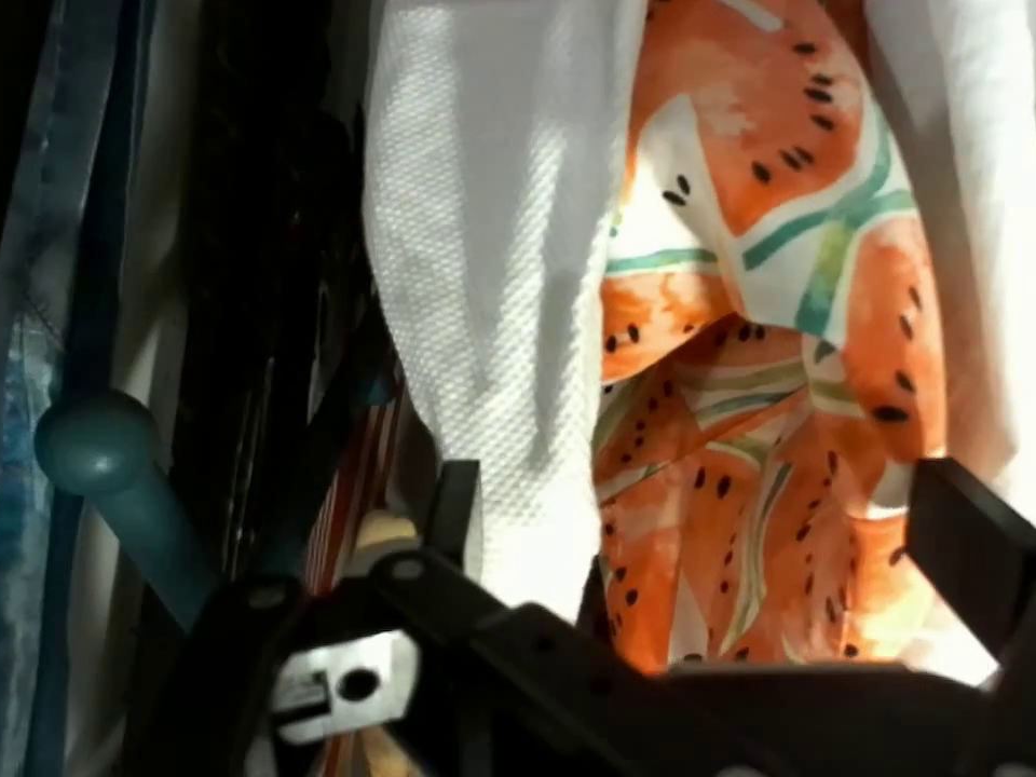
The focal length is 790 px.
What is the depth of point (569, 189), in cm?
17.3
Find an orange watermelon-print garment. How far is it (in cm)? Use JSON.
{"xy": [771, 422], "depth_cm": 27.3}
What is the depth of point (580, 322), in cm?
17.1
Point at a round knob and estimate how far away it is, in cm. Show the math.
Location: (94, 433)
Edge pixels: (86, 395), (106, 493)
Apparent size = √((106 − 86)² + (493 − 395)²) = 100 px
Real size ≈ 2.5 cm
Depth = focal length × real size ÷ apparent size = 790 × 2.5 ÷ 100 = 19.8 cm
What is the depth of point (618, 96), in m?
0.172
